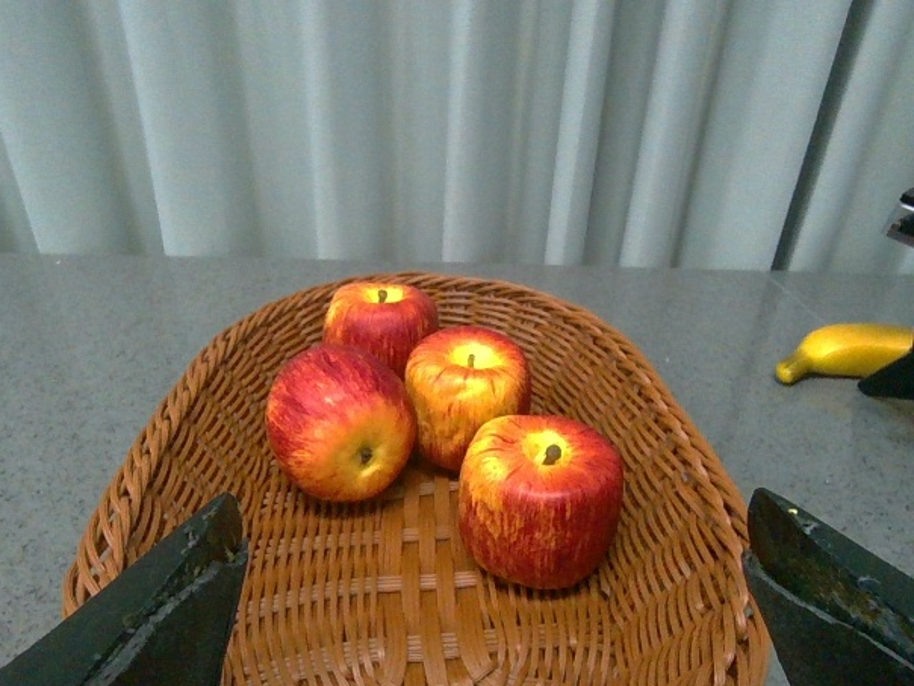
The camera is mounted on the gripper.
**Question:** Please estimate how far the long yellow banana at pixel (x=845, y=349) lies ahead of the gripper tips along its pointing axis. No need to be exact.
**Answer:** The forward offset of the long yellow banana at pixel (x=845, y=349) from the gripper's fingertips along the tool axis is 12 inches.

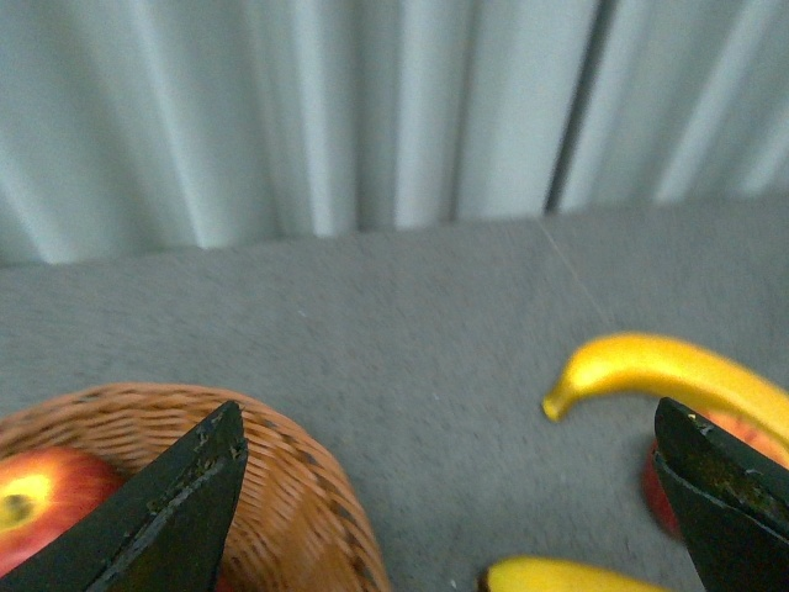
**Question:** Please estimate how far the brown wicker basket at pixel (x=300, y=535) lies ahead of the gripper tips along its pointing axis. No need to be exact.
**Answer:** The forward offset of the brown wicker basket at pixel (x=300, y=535) from the gripper's fingertips along the tool axis is 3 inches.

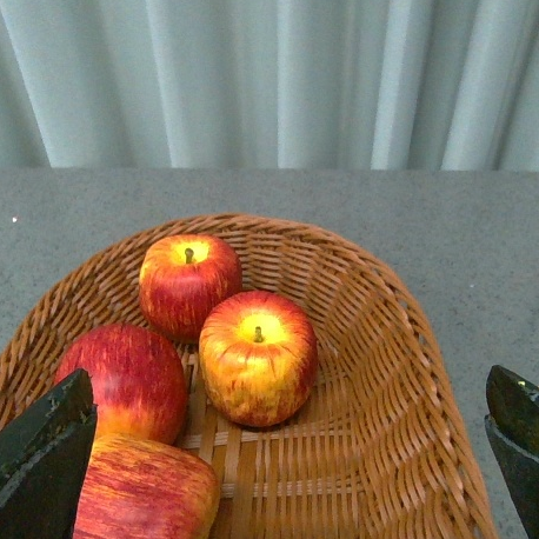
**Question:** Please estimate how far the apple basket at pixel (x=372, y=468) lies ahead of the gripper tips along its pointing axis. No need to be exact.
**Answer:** The forward offset of the apple basket at pixel (x=372, y=468) from the gripper's fingertips along the tool axis is 3 inches.

